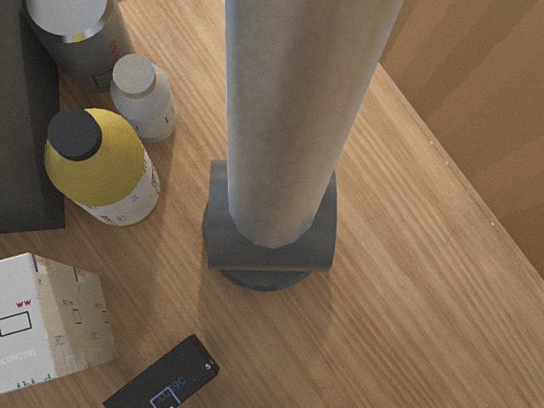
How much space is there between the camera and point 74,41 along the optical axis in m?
0.503

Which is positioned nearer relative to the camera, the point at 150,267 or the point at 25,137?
the point at 25,137

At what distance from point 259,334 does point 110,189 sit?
7.94 inches

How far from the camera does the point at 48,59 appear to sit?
1.934ft

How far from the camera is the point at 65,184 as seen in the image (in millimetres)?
460

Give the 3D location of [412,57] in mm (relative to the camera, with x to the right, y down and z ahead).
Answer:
(254, -265, 1266)

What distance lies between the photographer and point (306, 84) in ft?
0.797

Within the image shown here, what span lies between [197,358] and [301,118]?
0.947 feet

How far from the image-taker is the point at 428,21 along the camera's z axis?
3.729ft

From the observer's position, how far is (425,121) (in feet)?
4.561

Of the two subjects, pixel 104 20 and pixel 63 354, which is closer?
pixel 63 354

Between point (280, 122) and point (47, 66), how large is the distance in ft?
1.206

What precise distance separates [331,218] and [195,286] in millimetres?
174

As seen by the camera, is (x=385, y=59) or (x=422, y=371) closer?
(x=422, y=371)

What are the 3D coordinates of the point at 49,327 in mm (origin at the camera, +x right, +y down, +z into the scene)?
(-125, 69, 394)

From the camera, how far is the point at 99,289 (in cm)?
58.2

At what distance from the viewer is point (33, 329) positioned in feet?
1.262

